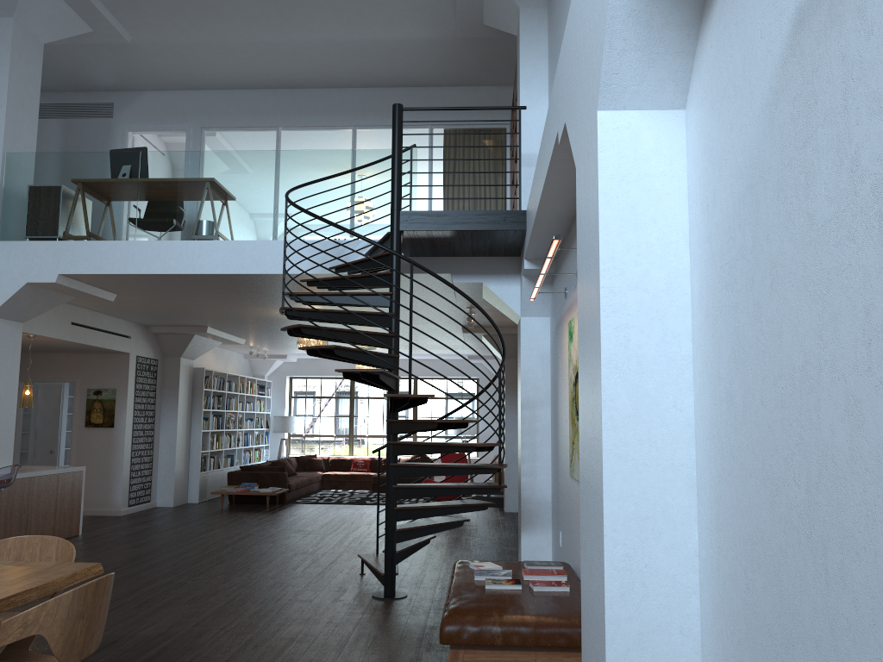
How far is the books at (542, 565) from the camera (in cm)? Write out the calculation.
Edge pixels: (523, 564), (562, 565)
True span: about 27.8 cm
Apparent span = sqrt((562 - 523)^2 + (565 - 564)^2) = 39 px
Focal length: about 760 px
Depth = focal length * true span / apparent span = 760 * 27.8 / 39 = 541.7 cm
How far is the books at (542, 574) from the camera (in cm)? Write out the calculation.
Edge pixels: (522, 574), (567, 574)
True span: about 29.8 cm
Apparent span = 567 - 522 = 45 px
Depth = focal length * true span / apparent span = 760 * 29.8 / 45 = 503.3 cm
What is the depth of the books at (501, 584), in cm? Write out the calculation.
Edge pixels: (485, 584), (521, 585)
True span: about 22.7 cm
Apparent span = sqrt((521 - 485)^2 + (585 - 584)^2) = 36 px
Depth = focal length * true span / apparent span = 760 * 22.7 / 36 = 479.2 cm
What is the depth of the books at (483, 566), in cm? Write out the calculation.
Edge pixels: (469, 566), (502, 566)
True span: about 22.8 cm
Apparent span = 502 - 469 = 33 px
Depth = focal length * true span / apparent span = 760 * 22.8 / 33 = 525.1 cm
